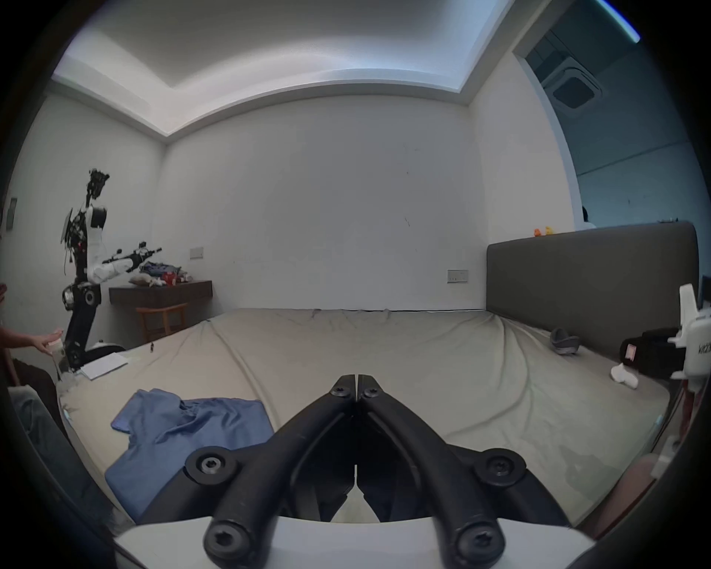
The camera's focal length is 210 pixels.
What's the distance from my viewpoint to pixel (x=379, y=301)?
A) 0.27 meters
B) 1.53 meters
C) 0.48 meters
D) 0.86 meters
B
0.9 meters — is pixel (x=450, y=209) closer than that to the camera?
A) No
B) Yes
A
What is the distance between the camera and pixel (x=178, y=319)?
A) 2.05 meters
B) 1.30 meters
B
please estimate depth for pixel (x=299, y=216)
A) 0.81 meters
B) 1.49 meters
B
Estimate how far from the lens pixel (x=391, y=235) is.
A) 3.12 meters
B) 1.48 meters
B
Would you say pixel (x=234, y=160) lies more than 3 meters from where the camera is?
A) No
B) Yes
A
